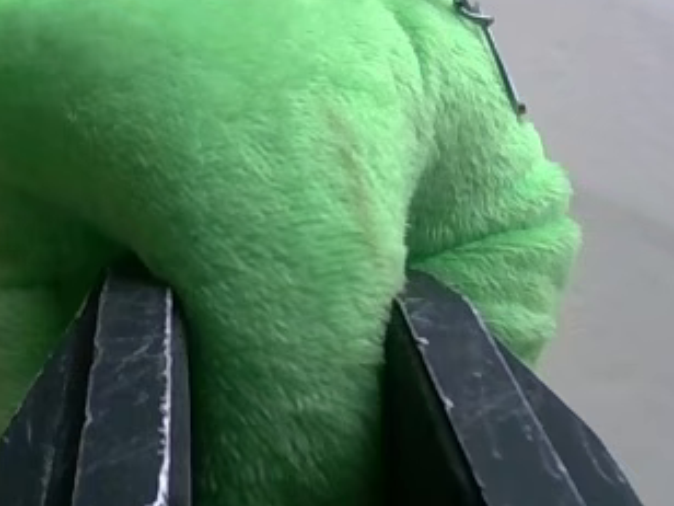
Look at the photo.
Estimate the camera's range to the spot at pixel (198, 377). Report lengths in centimetres. A rough figure will do.
Answer:
8 cm
Estimate the camera's range to the spot at pixel (49, 14). Report lengths in centimetres. A rough figure will do.
Answer:
9 cm
Estimate the camera's range to the spot at pixel (29, 228). Report lengths in centimetres. A rough figure will do.
Answer:
9 cm
Estimate the camera's range to the spot at pixel (469, 134). Report lengths in centimetres. A rough figure will do.
Answer:
10 cm
Estimate the camera's range to the spot at pixel (484, 428). Report lengths in centimetres. A rough figure will do.
Answer:
7 cm
Estimate the camera's range to the spot at pixel (230, 504). Report lengths in centimetres. A rough figure will do.
Answer:
7 cm
Please report the distance between the lens and the spot at pixel (86, 200). Report lengths in centimetres. A rough figure will do.
Answer:
8 cm
Distance from the spot at pixel (29, 228) to the spot at pixel (230, 504)? Report lengths in centimetres. A rough figure will do.
Answer:
4 cm
